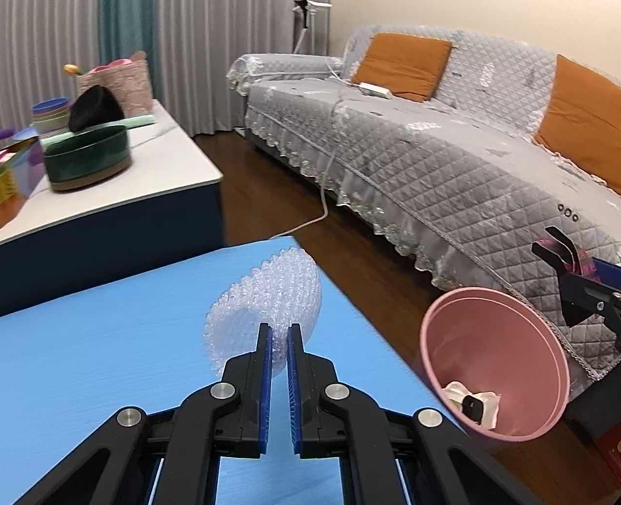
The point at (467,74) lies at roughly 1.06 m from the camera.
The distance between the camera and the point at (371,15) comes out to 1.53 m.
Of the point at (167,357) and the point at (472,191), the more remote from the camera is the point at (472,191).
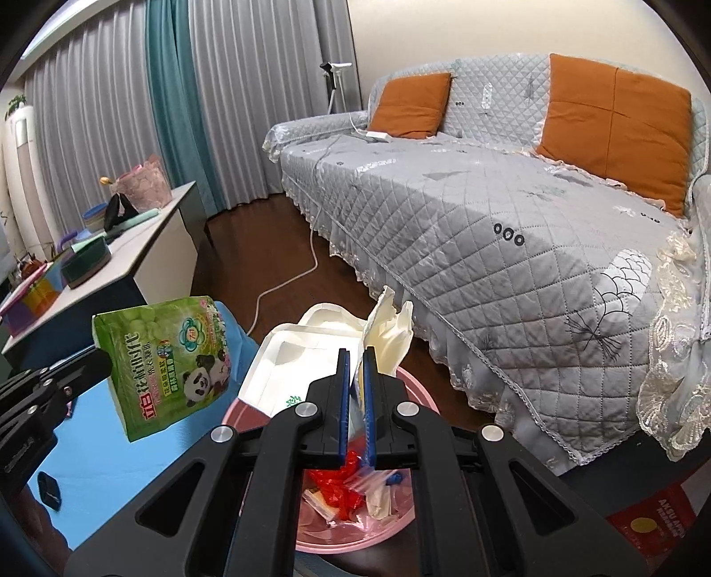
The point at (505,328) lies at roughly 0.33 m from the camera.
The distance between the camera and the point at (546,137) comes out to 0.57 m.
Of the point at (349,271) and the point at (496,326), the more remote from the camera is the point at (349,271).
